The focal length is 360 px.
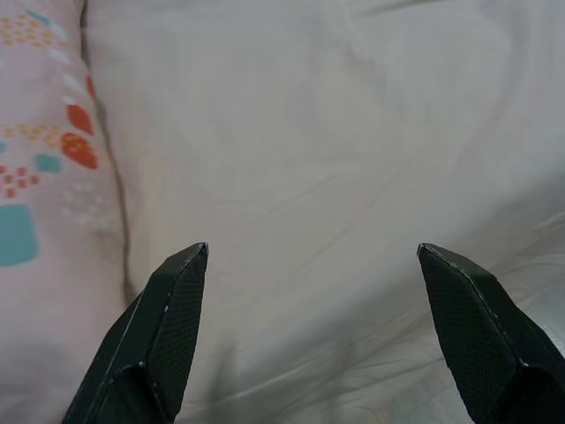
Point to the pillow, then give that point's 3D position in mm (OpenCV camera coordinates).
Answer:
(45, 177), at (-157, -21, 236)

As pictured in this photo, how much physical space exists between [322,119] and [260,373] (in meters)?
0.200

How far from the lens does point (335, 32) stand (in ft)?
1.150

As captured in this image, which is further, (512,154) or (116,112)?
(116,112)

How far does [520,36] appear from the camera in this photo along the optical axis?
0.289 m

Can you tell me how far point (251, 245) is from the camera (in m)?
0.260

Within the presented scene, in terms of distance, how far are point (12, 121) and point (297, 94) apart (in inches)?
8.53

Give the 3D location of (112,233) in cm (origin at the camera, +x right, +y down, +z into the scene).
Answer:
(-12.6, 1.9, 26.4)

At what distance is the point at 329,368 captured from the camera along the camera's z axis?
26.5cm

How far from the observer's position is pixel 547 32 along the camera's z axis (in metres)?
0.283

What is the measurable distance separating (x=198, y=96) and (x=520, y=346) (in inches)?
13.51

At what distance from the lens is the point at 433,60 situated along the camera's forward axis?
0.301 metres

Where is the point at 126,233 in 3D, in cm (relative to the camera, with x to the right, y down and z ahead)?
(-12.5, 2.1, 28.6)

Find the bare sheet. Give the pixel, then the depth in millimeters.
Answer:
(317,132), 296 millimeters

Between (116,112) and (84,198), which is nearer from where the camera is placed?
(84,198)

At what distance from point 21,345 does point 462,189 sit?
274 millimetres

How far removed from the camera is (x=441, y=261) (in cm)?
9.9

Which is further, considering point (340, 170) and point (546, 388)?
point (340, 170)

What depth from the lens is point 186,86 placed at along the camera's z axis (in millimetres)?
367
